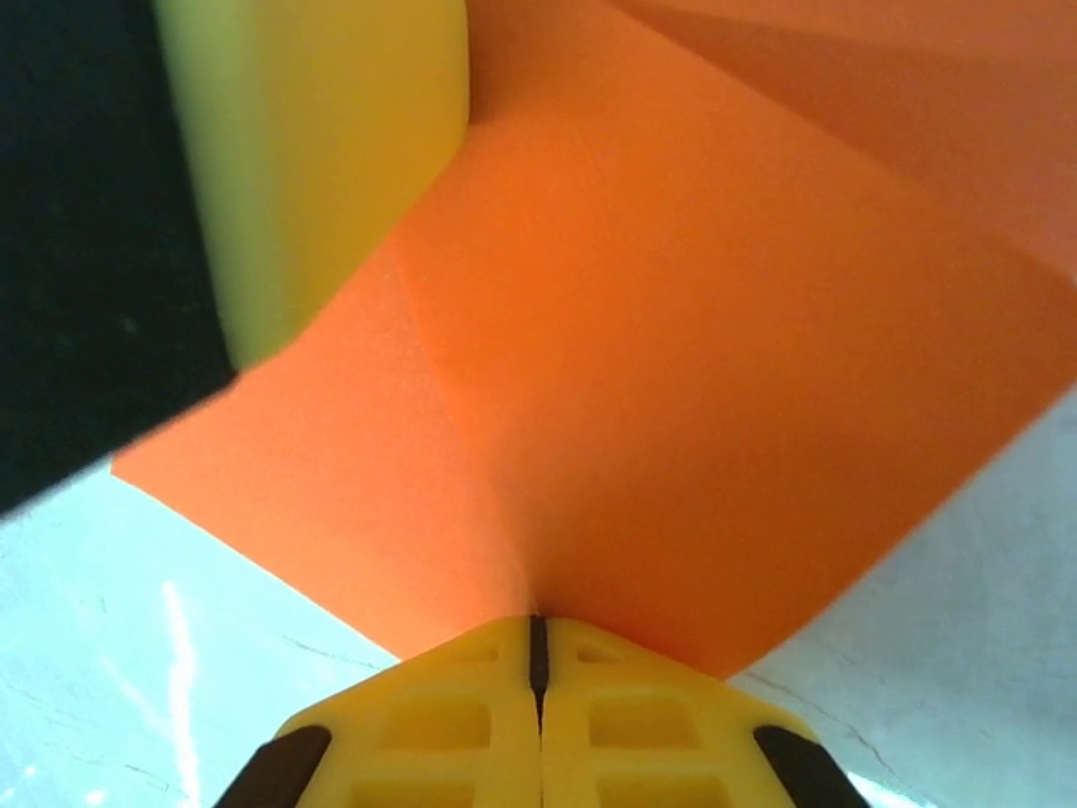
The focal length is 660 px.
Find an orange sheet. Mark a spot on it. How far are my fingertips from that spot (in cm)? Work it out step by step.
Where the fingertips would meet: pixel (541, 655), depth ≈ 9.3 cm
Orange sheet: pixel (690, 352), depth ≈ 7.1 cm
Ahead = object depth - fingertip depth = 7.1 - 9.3 = -2.2 cm
Right of the fingertips ≈ 1.6 cm
Down from the fingertips ≈ -4.1 cm
Distance = sqrt(ahead^2 + right^2 + down^2) = sqrt((-2.2)^2 + 1.6^2 + (-4.1)^2) = 4.9 cm
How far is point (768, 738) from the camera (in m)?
0.061
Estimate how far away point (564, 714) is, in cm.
6.5
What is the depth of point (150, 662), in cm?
13.3
